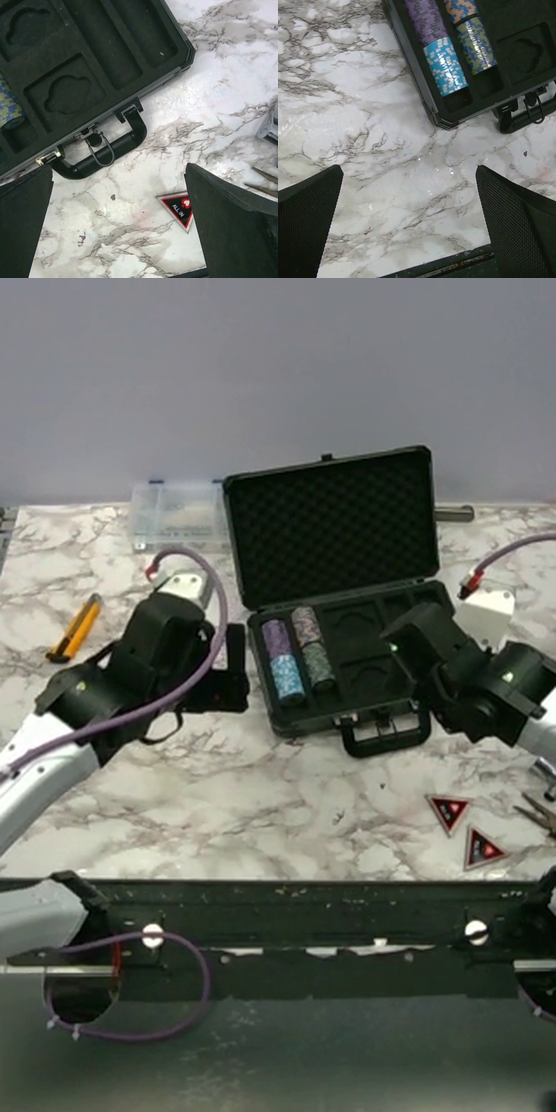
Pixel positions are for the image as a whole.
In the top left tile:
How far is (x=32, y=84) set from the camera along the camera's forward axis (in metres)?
0.289

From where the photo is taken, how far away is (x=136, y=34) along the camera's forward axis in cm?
29.9

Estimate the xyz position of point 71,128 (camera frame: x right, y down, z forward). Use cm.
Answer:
(-8.6, -1.3, 28.4)

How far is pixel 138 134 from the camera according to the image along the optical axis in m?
0.314

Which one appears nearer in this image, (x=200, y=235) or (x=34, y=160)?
(x=200, y=235)

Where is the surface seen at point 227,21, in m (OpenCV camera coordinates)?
(0.126, -0.168, 0.329)

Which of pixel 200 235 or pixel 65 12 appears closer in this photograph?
pixel 200 235

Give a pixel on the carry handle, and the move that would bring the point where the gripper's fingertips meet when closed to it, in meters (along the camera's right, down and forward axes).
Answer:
(102,151), offset (-0.037, -0.002, 0.165)

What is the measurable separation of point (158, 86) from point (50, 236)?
11.04 inches

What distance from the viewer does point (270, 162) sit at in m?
0.333

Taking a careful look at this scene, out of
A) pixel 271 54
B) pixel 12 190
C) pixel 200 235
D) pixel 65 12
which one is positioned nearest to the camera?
pixel 12 190

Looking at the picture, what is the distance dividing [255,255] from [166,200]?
0.267 metres

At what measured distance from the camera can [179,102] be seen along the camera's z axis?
1.096 feet

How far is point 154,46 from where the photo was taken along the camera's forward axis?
30.1cm

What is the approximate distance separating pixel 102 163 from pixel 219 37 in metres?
0.245

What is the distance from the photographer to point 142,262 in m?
0.343

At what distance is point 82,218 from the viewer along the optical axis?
0.343m

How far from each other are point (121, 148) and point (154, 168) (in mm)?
59
